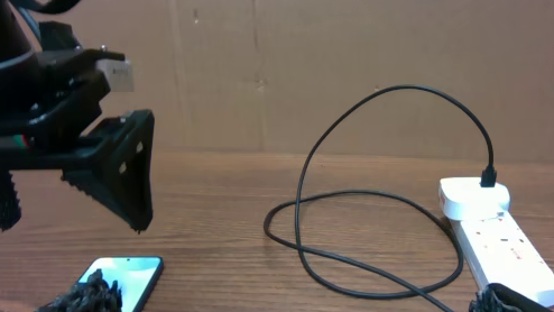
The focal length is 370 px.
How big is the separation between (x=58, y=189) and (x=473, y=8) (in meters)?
0.662

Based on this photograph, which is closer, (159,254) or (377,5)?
(159,254)

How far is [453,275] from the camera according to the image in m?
0.336

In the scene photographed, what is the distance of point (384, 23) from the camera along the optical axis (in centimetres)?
53.4

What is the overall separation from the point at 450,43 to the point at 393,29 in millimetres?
86

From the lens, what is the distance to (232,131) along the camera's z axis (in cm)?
65.7

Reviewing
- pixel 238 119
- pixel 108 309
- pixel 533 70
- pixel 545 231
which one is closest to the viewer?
pixel 108 309

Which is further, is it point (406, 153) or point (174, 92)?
point (174, 92)

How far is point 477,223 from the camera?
14.35 inches

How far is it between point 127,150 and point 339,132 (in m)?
0.446

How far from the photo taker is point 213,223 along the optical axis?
0.455 metres

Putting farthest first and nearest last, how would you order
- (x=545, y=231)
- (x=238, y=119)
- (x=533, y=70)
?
(x=238, y=119) → (x=533, y=70) → (x=545, y=231)

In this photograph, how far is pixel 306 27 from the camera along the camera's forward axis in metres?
0.563

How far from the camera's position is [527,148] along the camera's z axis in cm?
55.0

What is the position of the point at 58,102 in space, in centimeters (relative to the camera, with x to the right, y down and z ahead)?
(-11.2, -2.7, 19.6)

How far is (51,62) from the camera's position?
8.99 inches

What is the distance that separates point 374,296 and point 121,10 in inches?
22.95

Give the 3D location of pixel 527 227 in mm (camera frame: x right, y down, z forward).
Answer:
(293, 83, 399)

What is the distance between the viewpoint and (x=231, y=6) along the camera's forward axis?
0.578 metres

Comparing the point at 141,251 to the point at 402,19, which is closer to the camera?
the point at 141,251

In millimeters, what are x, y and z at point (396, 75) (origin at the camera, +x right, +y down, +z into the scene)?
(186, -125, 557)

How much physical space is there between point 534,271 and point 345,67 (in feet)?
1.249

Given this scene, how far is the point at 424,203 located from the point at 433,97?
0.190m
